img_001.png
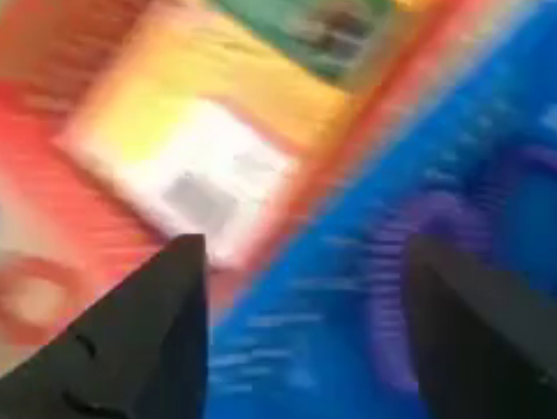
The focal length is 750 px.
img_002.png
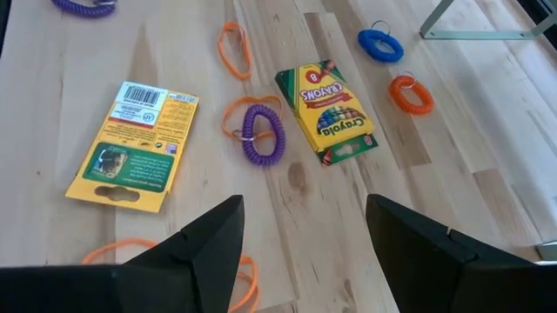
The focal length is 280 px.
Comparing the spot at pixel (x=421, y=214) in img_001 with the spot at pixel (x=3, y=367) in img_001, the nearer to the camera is the spot at pixel (x=421, y=214) in img_001.
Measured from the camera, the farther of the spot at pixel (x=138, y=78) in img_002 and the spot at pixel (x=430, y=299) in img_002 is the spot at pixel (x=138, y=78) in img_002.
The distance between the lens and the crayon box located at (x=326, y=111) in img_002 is 29.1 centimetres.
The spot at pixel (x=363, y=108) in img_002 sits 31.7 centimetres from the camera.
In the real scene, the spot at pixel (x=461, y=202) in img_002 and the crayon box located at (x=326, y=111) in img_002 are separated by 16.9 centimetres, point to point.
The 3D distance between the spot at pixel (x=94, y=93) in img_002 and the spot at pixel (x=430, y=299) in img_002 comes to 30.1 centimetres.
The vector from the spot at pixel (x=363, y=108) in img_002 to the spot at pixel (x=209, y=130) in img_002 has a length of 17.0 centimetres.
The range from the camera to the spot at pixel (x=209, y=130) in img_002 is 26.8 centimetres.
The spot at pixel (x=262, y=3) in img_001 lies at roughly 23.6 centimetres from the camera.
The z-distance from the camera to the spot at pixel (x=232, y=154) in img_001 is 23.4 centimetres.
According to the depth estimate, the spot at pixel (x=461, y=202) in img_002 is 29.0 centimetres from the camera.
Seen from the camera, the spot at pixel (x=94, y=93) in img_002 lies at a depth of 26.0 centimetres.
